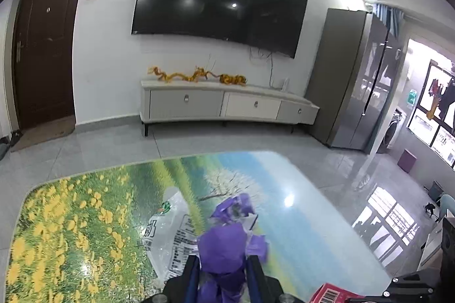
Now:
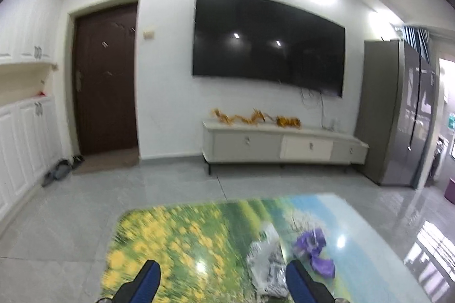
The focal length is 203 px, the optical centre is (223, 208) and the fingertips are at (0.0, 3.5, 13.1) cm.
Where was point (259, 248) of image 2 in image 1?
[159, 224]
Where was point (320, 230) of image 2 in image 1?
[247, 196]
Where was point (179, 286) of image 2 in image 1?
[73, 277]
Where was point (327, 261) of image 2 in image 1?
[258, 238]
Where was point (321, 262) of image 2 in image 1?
[252, 240]
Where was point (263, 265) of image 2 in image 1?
[165, 247]
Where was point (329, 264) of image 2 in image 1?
[260, 242]
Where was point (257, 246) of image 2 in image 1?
[157, 221]
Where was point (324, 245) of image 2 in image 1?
[252, 216]
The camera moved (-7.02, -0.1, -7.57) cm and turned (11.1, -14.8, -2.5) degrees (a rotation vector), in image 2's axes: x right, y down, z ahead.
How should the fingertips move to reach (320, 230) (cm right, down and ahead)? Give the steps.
In image 1: (247, 196)
Lens distortion: too large to triangulate
Depth ≈ 32.0 cm
Right of the camera ≈ 16.6 cm
Down from the camera ≈ 3.8 cm
Offset = (right, down, depth) - fingertips = (16.6, 3.8, 32.0) - (0.0, 3.5, 13.1) = (16.6, 0.3, 18.9) cm
Between the fingers? no
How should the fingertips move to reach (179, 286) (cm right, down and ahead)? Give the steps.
In image 1: (73, 277)
Lens distortion: too large to triangulate
Depth ≈ 28.4 cm
Right of the camera ≈ -6.5 cm
Down from the camera ≈ 11.7 cm
Offset = (right, down, depth) - fingertips = (-6.5, 11.7, 28.4) - (0.0, 3.5, 13.1) = (-6.5, 8.2, 15.3) cm
Between the fingers? no
